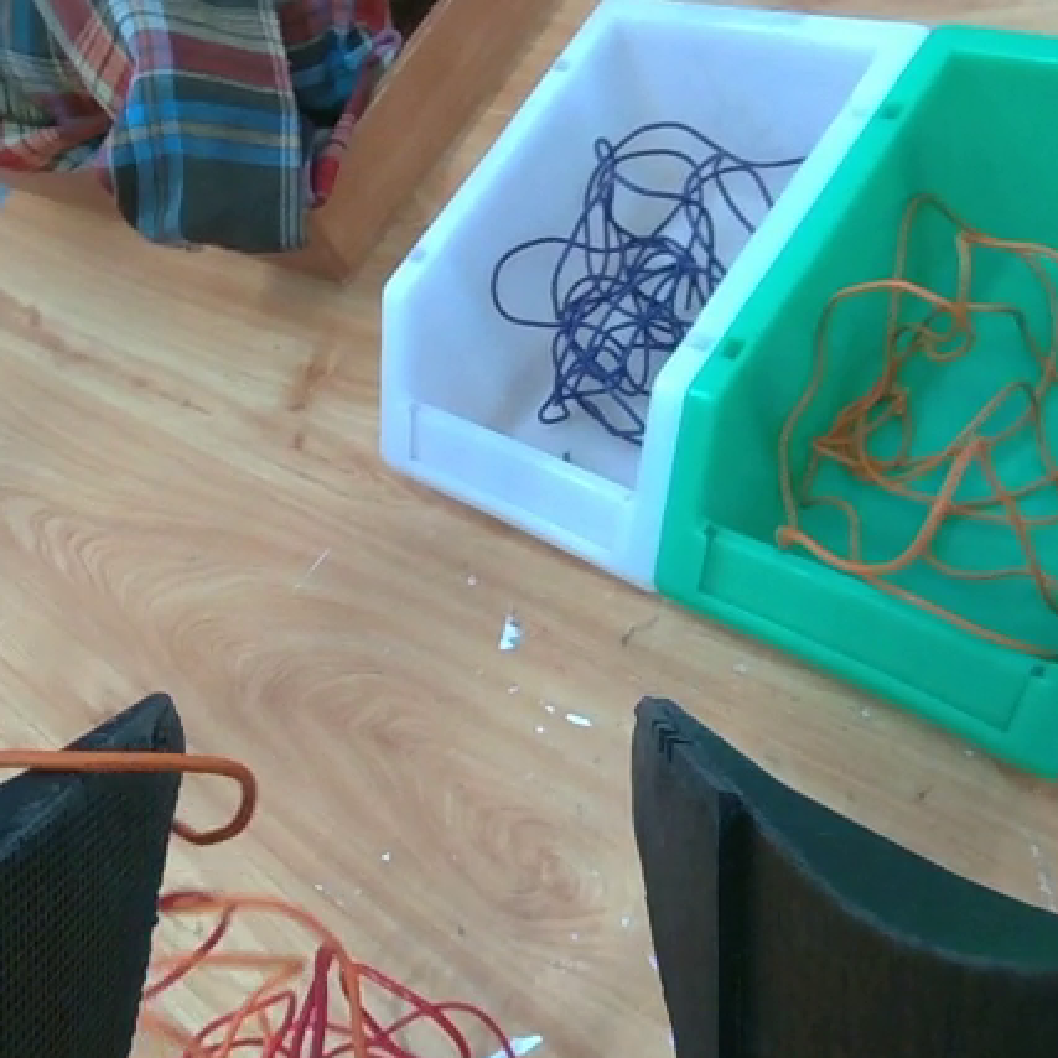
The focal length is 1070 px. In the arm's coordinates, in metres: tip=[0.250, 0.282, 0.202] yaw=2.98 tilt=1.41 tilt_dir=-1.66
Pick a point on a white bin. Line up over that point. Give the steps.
White bin: pixel (779, 80)
Where the gripper would land: (694, 973)
Error right in the picture ≈ 0.073 m
Error up in the picture ≈ 0.267 m
Picture right, in the arm's axes = (cos(yaw), sin(yaw)) = (cos(2.98), sin(2.98)) = (-0.987, 0.161)
Picture up, in the arm's axes = (-sin(yaw), cos(yaw)) = (-0.161, -0.987)
Move = error right · picture right + error up · picture up = 0.073 · (-0.987, 0.161) + 0.267 · (-0.161, -0.987) = (-0.115, -0.252) m
Target = tip + move = (0.250, 0.282) + (-0.115, -0.252) = (0.135, 0.030) m
Distance to move = √((-0.115)² + (-0.252)²) = 0.277 m
Lined up to begin with (within 0.02 m)? 0.277 ≥ 0.02, so no
